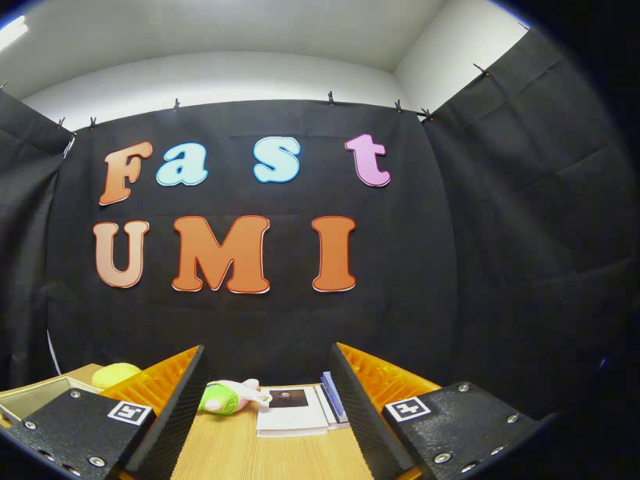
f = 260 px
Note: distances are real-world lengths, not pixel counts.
dist point (258,332) to point (315,94)? Tell me briefly.
Answer: Somewhere around 1.664 m.
Estimate how far from the lens point (133,347) is. Tell me briefly.
Answer: Close to 0.688 m.
How far away does point (264,405) sit from the point where this was shot? Tell me briefly.
Answer: Estimated at 0.516 m.
How far from point (264,405) is point (133,347)? Tell me briefly.
Answer: Around 0.578 m, point to point.
What depth does the camera see point (470,203) at? Tell me briefly.
Answer: It's about 0.988 m away.
What's the distance to point (185,209) from the camera position? Tell me briefly.
Answer: Its depth is about 0.859 m.
I want the depth gap: how far behind point (258,332) is point (315,94)? Tell me briefly.
Answer: By about 0.693 m.
